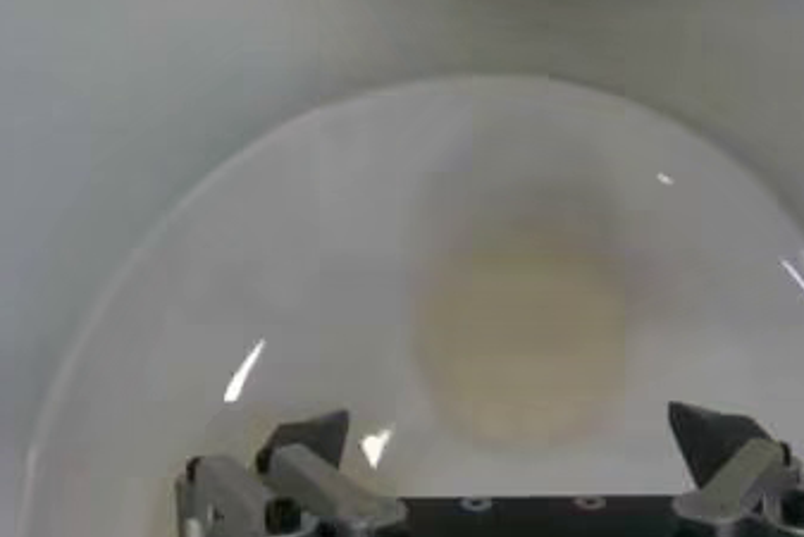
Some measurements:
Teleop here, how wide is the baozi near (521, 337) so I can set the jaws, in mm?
80 millimeters
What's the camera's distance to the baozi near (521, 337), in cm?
29.5 centimeters
